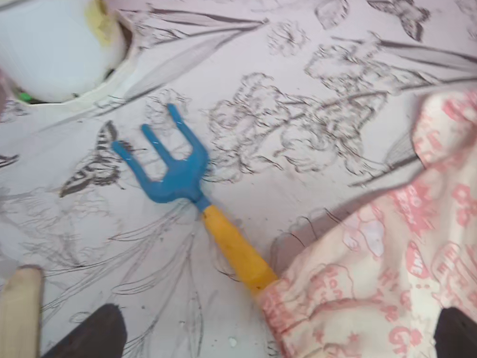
Determine if the end effector, advanced 34 cm along its pointing direction, would still be short of the small blue rake at 181,176.
Answer: no
what's the side-to-side gap from the fingers to the sleeve at 338,333
Answer: 3.8 cm right
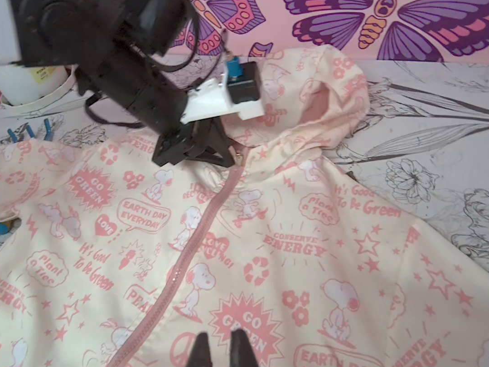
Determine if the end effector, advanced 30 cm along its pointing direction, would still be short of the zipper at 167,293.
Answer: no
what's the side-to-side gap from the fingers to the zipper at 167,293
Answer: 5.8 cm left
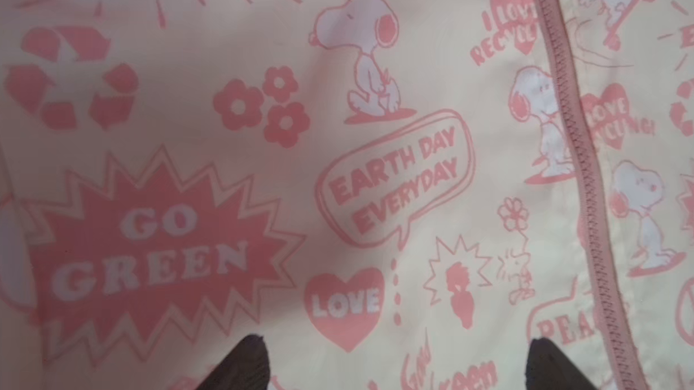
Determine if the end effector, advanced 5 cm along its pointing direction, would still be short of the zipper at 573,140.
Answer: yes
what's the side-to-side gap from the fingers to the zipper at 573,140
Answer: 7.9 cm right
